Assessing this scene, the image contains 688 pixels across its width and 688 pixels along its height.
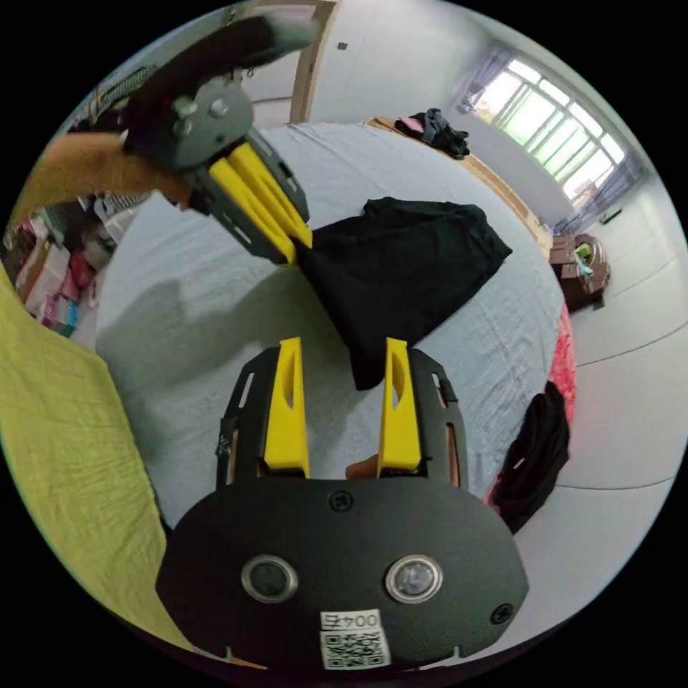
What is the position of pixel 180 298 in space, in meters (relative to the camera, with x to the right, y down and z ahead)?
(-0.240, -0.074, 0.229)

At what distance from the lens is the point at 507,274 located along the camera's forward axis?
0.427 m

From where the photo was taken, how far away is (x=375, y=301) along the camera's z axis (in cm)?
28.0

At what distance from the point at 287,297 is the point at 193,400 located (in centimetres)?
18.8

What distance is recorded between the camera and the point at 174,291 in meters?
0.229

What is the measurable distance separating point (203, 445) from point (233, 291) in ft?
0.689

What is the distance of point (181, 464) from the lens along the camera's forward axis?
17.8 cm

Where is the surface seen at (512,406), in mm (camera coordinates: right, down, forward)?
(358, 122, 321)

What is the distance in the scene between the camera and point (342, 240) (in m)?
0.290

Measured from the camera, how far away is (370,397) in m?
0.261

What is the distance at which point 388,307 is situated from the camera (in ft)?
0.927

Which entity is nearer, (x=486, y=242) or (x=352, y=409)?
(x=352, y=409)

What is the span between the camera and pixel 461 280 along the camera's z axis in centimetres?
33.6

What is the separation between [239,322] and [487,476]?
49.8 cm

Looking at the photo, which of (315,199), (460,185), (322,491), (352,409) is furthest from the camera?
(460,185)

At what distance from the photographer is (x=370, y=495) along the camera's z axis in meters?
0.046

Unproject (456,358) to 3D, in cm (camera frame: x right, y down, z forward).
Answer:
(19.3, 1.7, 30.9)

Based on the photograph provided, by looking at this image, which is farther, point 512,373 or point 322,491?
point 512,373

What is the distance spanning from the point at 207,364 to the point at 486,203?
1.004m

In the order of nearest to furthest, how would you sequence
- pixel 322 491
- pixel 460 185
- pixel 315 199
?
pixel 322 491, pixel 315 199, pixel 460 185

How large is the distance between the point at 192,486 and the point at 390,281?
40.7 cm

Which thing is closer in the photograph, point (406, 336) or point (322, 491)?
point (322, 491)

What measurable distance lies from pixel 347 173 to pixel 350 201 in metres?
0.127
